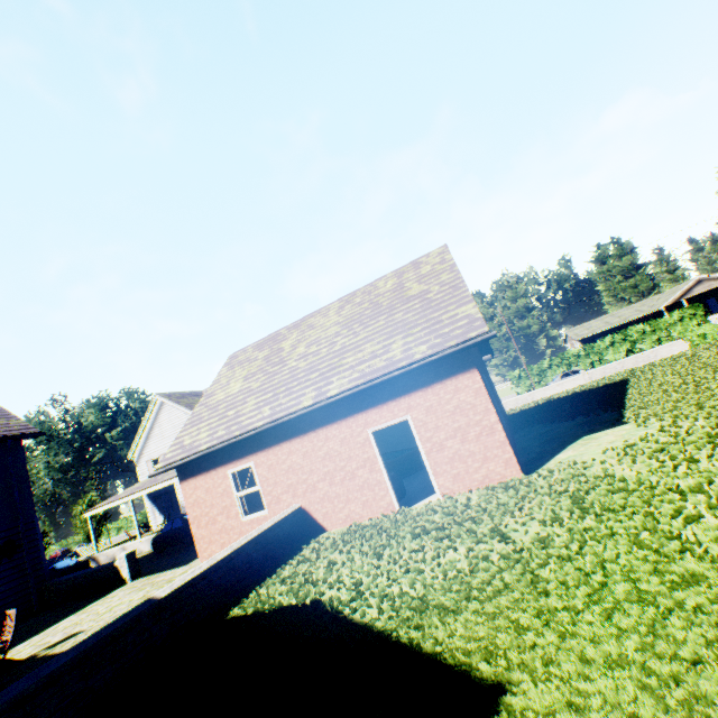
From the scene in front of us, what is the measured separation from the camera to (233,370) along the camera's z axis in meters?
15.7

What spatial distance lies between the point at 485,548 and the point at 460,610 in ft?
5.03

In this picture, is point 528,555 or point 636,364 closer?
point 528,555

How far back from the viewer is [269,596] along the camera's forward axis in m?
6.59

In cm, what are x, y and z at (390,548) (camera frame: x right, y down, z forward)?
(59, 352, 668)

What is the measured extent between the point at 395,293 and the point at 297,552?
28.7 ft

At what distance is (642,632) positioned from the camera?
2.86 m

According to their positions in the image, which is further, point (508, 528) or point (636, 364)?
point (636, 364)

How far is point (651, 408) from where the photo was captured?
958 cm

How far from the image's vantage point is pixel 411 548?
20.6ft

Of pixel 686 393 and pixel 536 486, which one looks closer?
pixel 536 486

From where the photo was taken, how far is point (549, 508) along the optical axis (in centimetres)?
593

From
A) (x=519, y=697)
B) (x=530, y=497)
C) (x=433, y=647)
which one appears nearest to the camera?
(x=519, y=697)

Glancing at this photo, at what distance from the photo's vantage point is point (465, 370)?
8.82 metres

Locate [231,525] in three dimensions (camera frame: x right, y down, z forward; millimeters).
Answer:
(-3963, 5184, 11172)

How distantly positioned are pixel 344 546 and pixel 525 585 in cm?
469

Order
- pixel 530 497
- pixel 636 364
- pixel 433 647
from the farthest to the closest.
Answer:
pixel 636 364 → pixel 530 497 → pixel 433 647

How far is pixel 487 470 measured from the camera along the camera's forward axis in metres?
8.55

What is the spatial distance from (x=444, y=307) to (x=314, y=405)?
182 inches

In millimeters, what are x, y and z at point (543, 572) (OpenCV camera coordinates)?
(2127, 2463, 4137)

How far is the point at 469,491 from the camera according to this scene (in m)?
8.63

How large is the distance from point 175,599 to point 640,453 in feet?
28.9

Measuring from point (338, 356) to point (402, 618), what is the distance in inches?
313
